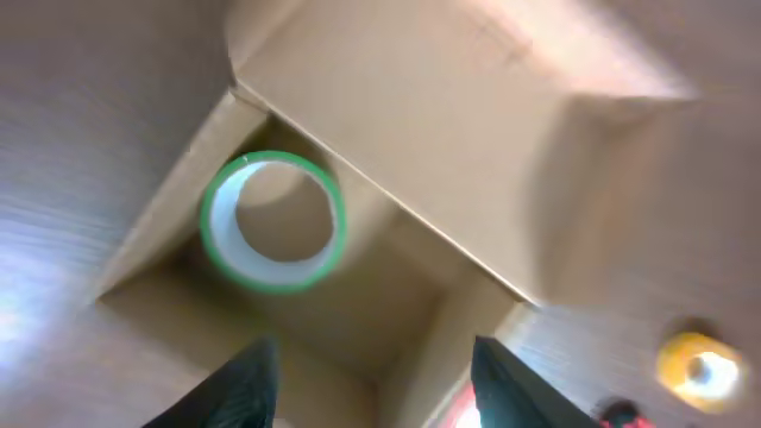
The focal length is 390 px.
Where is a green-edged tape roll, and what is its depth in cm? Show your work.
Location: (268, 275)
Edges: (200, 222), (345, 222)
Size in pixels = 345 - 200 = 145 px
Physical size: about 9.5 cm
Depth = focal length * physical size / size in pixels = 390 * 9.5 / 145 = 25.6 cm
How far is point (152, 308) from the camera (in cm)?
23.1
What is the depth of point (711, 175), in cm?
31.4
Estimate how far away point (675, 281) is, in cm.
32.3
